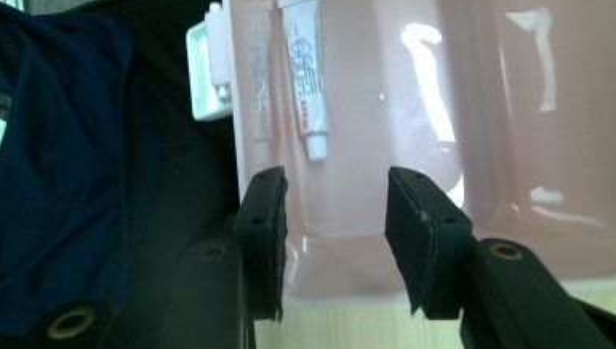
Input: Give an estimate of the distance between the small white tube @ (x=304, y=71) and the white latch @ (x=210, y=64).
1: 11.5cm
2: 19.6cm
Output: 1
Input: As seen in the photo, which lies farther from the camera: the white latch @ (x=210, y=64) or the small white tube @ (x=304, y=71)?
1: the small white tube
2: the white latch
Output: 1
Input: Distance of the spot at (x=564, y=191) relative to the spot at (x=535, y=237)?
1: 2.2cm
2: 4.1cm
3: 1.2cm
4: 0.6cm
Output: 2
